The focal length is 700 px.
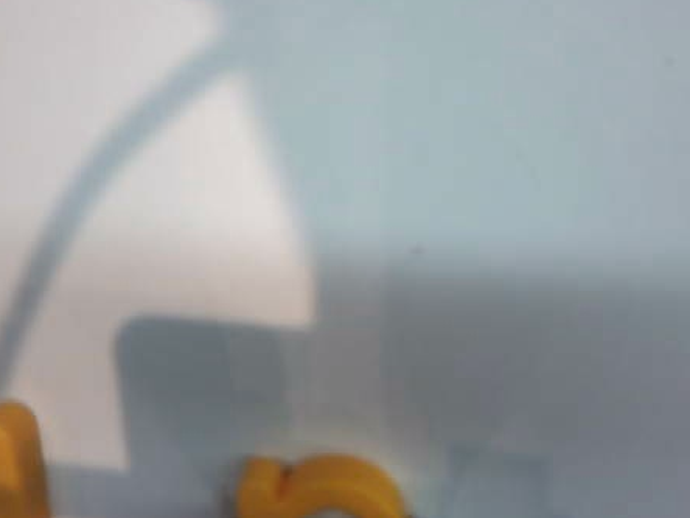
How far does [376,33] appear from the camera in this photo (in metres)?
0.079

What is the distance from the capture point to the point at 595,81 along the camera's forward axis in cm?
7.6

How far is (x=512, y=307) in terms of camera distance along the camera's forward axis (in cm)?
8.7

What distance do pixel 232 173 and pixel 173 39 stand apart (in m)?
0.017

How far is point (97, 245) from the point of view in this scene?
0.317ft

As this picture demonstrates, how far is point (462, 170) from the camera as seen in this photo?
0.082 metres

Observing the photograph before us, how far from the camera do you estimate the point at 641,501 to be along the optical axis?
3.61 inches

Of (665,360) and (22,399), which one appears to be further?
(22,399)

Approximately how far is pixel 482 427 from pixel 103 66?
0.066 metres

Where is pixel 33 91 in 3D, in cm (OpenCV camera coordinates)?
(-3.9, -2.1, 9.1)

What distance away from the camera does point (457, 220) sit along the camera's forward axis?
0.085m

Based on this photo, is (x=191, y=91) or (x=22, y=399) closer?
(x=191, y=91)

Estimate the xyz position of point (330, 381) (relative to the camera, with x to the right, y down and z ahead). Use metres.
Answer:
(-0.002, 0.017, 0.096)

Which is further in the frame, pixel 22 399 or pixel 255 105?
pixel 22 399

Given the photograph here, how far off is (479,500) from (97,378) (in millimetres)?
57

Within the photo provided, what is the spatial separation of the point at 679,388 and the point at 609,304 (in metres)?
0.014

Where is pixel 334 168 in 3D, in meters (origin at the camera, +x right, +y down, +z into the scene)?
(-0.001, -0.011, 0.086)

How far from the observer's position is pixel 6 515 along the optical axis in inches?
4.42

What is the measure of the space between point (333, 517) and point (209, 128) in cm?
5.6

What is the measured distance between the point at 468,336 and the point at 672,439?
2.9 cm

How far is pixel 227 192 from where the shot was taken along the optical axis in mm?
90
